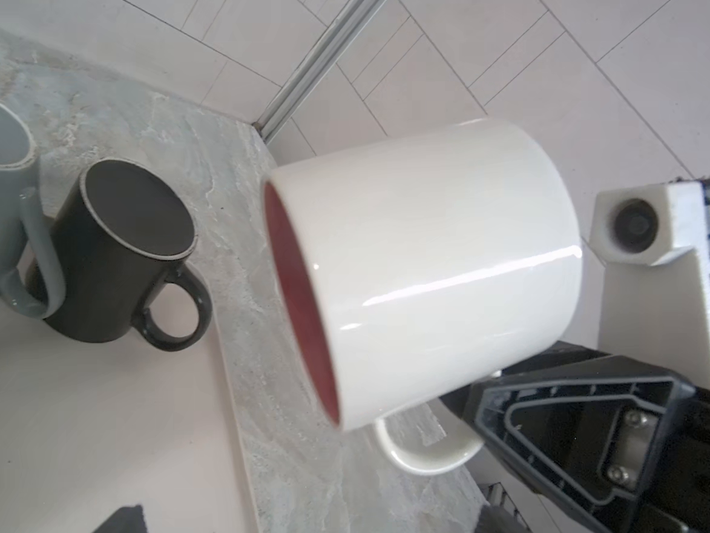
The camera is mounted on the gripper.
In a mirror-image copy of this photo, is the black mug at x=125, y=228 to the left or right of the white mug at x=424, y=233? right
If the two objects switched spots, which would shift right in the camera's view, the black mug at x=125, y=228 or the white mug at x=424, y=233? the black mug
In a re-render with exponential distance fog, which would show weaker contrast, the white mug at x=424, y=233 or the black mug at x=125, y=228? the black mug
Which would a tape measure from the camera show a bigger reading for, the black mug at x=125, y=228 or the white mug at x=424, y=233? the black mug
